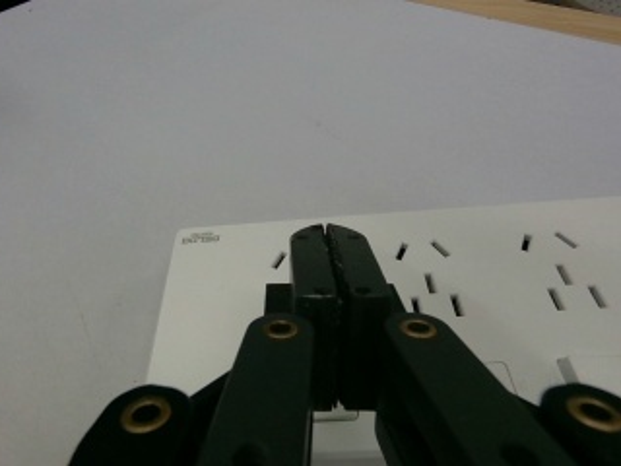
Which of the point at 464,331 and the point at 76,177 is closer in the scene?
the point at 464,331

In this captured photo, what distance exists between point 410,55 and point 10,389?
11.47 inches

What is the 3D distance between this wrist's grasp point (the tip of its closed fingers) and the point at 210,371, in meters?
0.050

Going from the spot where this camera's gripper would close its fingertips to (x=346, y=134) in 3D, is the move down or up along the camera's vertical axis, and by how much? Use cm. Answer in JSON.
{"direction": "up", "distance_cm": 6.1}

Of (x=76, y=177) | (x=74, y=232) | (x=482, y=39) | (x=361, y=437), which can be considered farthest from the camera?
(x=482, y=39)

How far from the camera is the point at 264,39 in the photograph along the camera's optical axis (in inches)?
12.65

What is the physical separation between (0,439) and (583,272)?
20.4cm

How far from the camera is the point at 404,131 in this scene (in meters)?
0.237

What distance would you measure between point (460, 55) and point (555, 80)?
0.061 meters

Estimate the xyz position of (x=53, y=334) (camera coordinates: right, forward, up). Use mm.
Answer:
(-104, 164, -41)

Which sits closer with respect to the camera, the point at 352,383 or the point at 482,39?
the point at 352,383

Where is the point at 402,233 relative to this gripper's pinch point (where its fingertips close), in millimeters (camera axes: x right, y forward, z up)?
(31, 45, 6)

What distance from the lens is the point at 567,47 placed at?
0.936 ft

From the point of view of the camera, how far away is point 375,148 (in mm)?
228

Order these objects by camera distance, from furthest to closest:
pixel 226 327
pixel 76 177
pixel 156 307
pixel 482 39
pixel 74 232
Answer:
pixel 482 39 > pixel 76 177 > pixel 74 232 > pixel 156 307 > pixel 226 327

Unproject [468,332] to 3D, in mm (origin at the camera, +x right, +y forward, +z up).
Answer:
(48, 131, -30)

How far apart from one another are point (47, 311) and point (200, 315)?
0.081 metres

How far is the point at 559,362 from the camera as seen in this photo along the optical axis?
123 mm

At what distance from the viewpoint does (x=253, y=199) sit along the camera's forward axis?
0.208 metres

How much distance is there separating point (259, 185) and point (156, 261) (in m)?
0.063

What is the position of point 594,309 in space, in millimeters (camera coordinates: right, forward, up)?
(87, 134, -24)

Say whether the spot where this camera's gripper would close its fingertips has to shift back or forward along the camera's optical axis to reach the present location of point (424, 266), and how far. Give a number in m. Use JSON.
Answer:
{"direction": "forward", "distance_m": 0.035}

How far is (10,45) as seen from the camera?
34.9 cm

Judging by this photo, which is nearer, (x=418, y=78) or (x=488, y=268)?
(x=488, y=268)

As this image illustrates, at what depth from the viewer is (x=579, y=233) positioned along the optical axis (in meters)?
0.154

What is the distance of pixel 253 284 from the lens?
14.7cm

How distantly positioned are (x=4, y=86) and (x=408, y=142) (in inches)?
11.69
